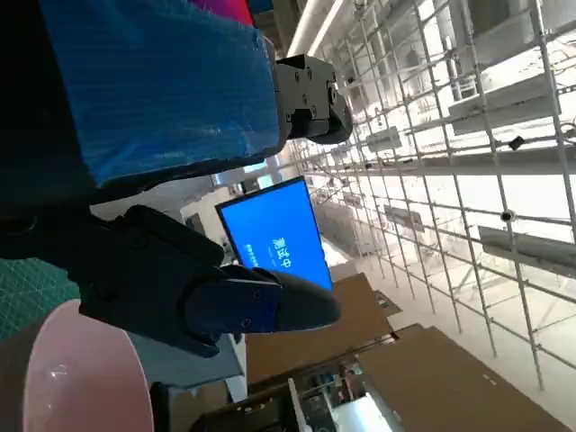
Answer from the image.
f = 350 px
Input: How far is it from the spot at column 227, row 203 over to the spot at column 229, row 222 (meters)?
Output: 0.08 m
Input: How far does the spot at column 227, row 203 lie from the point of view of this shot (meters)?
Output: 1.36 m
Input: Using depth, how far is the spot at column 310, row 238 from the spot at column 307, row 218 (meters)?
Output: 0.09 m
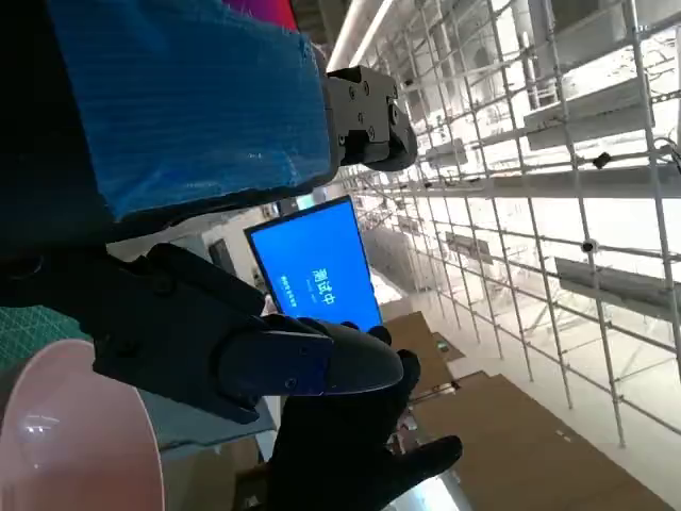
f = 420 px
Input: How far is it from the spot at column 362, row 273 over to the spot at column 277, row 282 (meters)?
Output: 0.31 m
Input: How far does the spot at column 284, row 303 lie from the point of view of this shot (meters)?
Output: 1.45 m
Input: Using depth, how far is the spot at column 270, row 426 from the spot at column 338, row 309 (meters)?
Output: 0.54 m
